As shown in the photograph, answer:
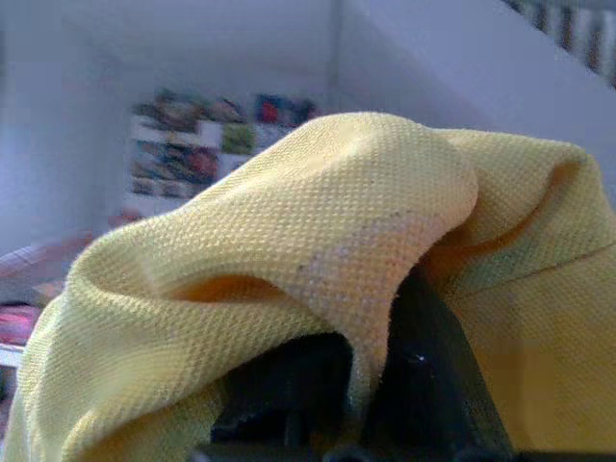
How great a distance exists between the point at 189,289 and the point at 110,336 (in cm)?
1.7

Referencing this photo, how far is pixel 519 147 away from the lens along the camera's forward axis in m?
0.076

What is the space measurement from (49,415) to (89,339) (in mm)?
24

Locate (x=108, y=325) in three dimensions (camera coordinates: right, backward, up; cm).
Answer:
(-3.3, -6.5, -1.6)

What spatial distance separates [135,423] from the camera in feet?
0.222

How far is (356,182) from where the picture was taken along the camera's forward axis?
0.061 m

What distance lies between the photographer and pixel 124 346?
0.065 metres

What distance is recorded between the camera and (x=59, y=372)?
7.5cm

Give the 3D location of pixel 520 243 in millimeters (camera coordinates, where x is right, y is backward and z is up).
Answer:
(45, -82, -3)

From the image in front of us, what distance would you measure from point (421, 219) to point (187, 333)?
0.040 metres

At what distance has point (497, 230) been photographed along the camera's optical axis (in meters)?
0.077

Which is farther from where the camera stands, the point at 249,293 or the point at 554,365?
the point at 554,365

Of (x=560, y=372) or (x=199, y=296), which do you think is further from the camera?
(x=560, y=372)

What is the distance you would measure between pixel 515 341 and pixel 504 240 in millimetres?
22

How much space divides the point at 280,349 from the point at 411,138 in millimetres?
42

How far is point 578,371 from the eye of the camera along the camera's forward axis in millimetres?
82

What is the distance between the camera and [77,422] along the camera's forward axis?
0.245 ft

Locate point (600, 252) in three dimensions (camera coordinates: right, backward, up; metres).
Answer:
(0.058, -0.078, -0.005)

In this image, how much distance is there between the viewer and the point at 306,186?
0.203 feet

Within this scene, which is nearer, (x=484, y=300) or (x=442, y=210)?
(x=442, y=210)
